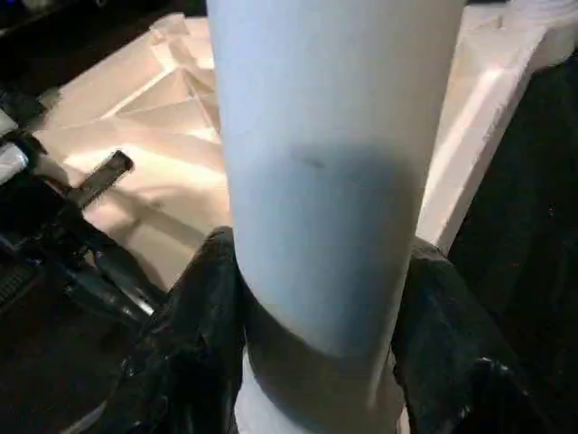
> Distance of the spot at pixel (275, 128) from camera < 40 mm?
nope
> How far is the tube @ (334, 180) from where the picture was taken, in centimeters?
5.7 cm, roughly.
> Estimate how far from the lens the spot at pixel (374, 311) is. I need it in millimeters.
It's 75 mm away.
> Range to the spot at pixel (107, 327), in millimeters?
228 mm from the camera.
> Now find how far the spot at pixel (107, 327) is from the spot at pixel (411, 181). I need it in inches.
~9.0 in
